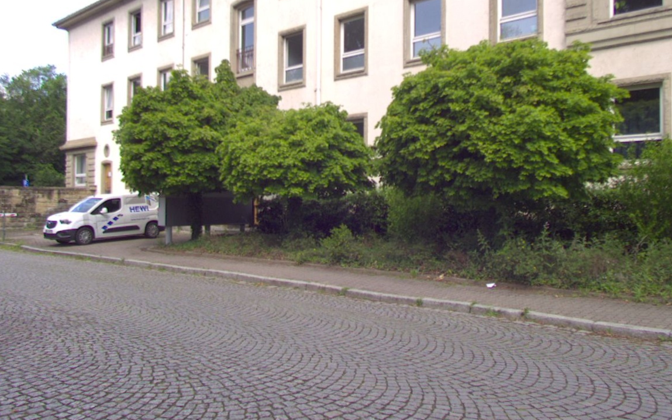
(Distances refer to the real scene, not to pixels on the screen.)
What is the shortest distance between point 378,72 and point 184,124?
657cm

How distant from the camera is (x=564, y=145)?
31.9 feet

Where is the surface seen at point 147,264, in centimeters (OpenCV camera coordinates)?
(-508, 140, 1565)

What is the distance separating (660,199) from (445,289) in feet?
13.5

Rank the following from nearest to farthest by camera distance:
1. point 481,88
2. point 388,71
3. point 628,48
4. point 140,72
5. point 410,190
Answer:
1. point 481,88
2. point 410,190
3. point 628,48
4. point 388,71
5. point 140,72

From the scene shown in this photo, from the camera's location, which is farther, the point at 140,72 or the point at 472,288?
the point at 140,72

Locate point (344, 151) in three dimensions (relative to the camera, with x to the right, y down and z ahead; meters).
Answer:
(0.20, -1.43, 14.73)

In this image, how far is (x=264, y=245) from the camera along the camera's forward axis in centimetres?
1619

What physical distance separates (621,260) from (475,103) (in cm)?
356

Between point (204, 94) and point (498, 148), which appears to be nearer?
point (498, 148)

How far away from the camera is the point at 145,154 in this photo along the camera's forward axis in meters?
16.8

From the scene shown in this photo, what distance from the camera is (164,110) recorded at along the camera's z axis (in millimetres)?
17111

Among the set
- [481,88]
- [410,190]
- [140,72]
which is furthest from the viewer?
[140,72]

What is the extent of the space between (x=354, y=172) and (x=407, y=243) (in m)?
2.15

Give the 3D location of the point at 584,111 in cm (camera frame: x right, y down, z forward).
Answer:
(426, -164, 1006)

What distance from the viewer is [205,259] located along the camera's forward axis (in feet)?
53.1

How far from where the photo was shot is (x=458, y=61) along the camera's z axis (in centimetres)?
1091

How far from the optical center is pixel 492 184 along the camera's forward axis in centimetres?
1016

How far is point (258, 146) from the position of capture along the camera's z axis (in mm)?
14706

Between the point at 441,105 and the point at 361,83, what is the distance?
9.25 metres

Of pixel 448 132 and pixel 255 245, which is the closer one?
pixel 448 132

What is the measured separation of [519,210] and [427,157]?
3.37m

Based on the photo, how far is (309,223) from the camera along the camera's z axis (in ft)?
62.9
